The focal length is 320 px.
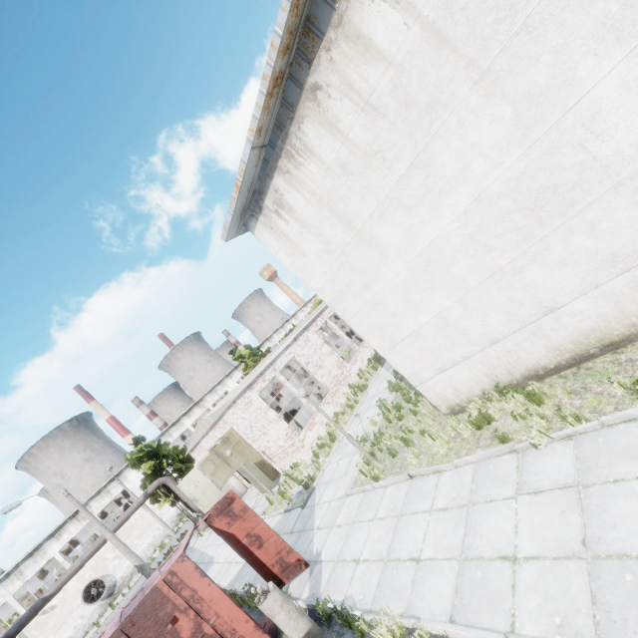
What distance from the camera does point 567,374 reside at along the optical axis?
261 inches

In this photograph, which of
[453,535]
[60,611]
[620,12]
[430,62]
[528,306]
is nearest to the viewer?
[620,12]

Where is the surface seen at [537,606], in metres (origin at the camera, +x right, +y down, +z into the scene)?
(2.77, 3.64, 4.04)

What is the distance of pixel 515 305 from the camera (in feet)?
21.6

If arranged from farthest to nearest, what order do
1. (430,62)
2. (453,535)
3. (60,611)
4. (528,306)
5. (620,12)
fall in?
(60,611) → (528,306) → (453,535) → (430,62) → (620,12)

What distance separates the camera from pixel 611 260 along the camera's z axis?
546 centimetres

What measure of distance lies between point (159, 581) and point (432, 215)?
32.6 feet

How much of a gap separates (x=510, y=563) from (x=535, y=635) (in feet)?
2.96

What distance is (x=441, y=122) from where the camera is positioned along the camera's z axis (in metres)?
5.64

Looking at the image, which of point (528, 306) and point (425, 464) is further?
point (425, 464)

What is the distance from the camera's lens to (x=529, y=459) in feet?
19.0

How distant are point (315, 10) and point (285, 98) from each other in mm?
1482

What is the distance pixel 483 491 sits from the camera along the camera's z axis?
19.9 ft

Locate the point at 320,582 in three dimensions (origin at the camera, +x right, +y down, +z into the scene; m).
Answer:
(0.04, 6.61, 8.00)

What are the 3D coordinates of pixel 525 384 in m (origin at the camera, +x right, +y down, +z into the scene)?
(4.76, 1.50, 7.34)

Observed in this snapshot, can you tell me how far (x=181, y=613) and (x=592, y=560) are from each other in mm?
8061

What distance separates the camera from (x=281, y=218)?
8312 mm

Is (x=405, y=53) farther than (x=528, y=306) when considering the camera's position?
No

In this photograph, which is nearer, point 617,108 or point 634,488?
point 634,488

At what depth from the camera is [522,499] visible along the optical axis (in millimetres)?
5246

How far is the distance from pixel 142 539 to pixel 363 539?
41660 millimetres

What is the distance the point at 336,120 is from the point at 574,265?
5292 millimetres

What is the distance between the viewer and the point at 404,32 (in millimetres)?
5273
